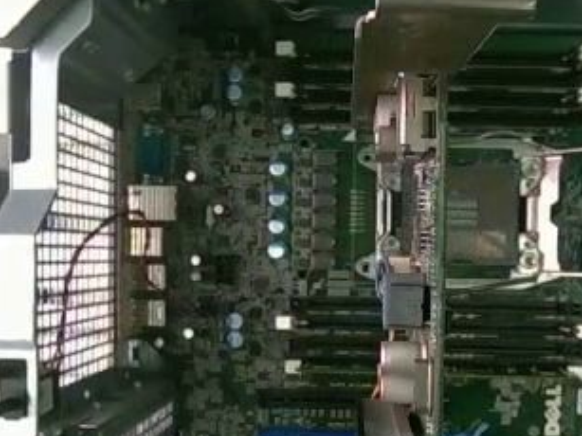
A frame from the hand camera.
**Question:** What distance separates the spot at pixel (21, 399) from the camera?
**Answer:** 9.5 inches

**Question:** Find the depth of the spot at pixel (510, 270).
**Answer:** 14.4 inches

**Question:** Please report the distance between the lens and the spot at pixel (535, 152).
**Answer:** 14.5 inches

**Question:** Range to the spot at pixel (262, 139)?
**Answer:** 15.3 inches

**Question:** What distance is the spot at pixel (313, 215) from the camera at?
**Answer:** 15.0 inches

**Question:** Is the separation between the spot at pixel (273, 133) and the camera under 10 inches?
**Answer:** no

